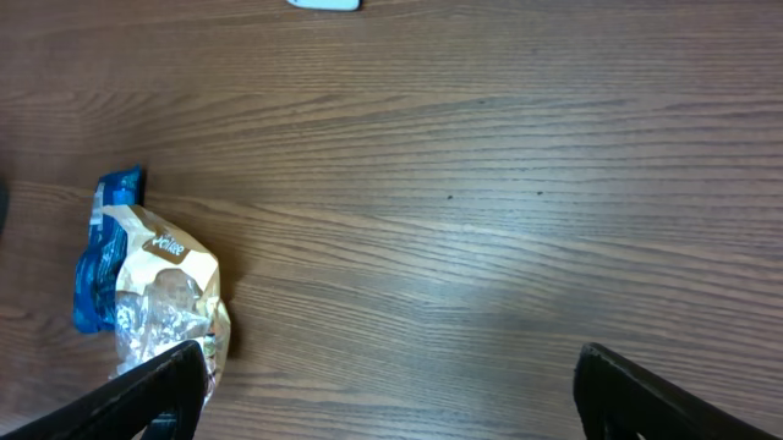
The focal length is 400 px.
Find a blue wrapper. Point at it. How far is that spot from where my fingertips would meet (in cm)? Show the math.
Where the fingertips would meet: pixel (386, 363), depth ≈ 9.5 cm
Blue wrapper: pixel (118, 191), depth ≈ 44.2 cm
Forward = object depth - fingertip depth = 44.2 - 9.5 = 34.7 cm
Right of the fingertips ≈ -30.3 cm
Down from the fingertips ≈ -6.5 cm
Total distance = √(forward² + right² + down²) = √(34.7² + (-30.3)² + (-6.5)²) = 46.5 cm
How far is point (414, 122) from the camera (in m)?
0.38
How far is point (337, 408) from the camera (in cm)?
37.4
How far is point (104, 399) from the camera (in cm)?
6.5
